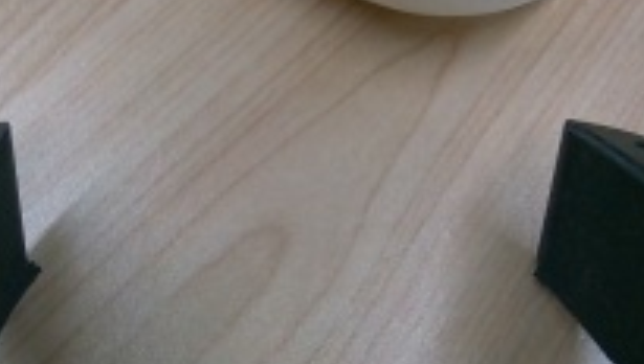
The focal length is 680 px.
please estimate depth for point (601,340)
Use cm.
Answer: 8.6 cm
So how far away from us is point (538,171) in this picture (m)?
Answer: 0.119 m
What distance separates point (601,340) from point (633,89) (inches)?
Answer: 2.3 in
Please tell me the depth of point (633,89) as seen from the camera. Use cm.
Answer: 12.7 cm
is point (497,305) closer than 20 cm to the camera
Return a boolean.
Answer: true
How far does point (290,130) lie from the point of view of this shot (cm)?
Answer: 11.6 cm
